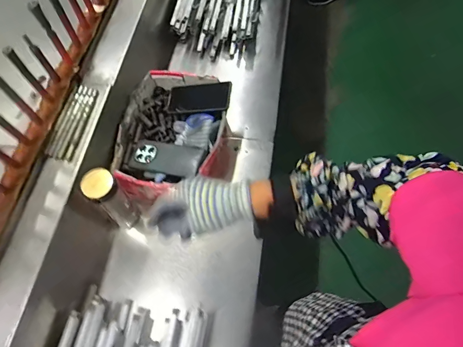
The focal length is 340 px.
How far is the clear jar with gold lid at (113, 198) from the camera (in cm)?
70.3
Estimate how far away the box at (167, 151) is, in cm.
80.5
